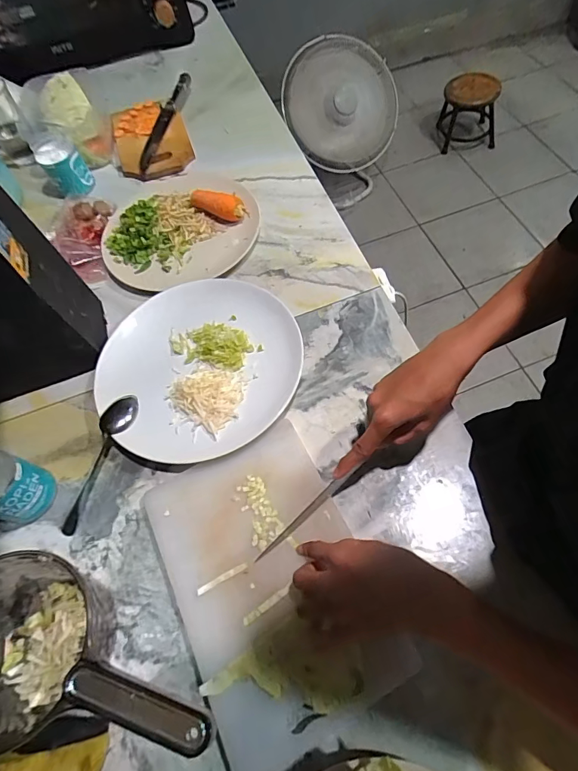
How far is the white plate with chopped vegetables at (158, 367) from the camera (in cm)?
55.8
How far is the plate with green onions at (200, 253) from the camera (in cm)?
68.5
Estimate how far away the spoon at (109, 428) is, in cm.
51.2
